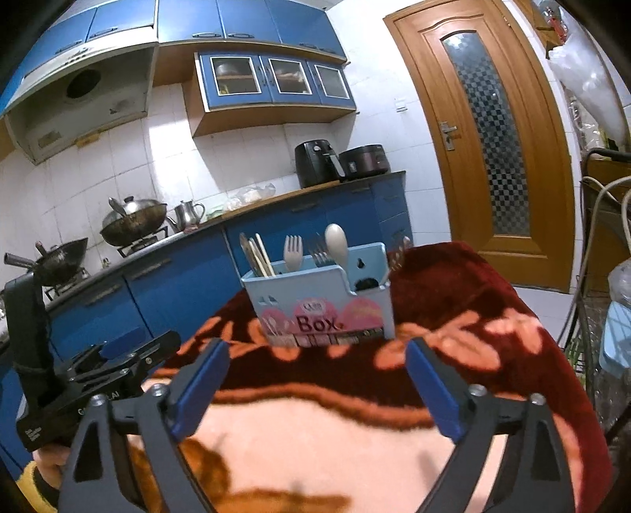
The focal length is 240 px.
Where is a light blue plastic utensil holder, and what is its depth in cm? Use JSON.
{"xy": [307, 307], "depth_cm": 29.9}
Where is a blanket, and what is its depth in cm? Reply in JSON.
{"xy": [314, 430], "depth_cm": 18.6}
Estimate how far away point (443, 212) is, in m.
1.39
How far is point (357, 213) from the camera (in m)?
1.22
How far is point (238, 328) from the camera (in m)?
0.43
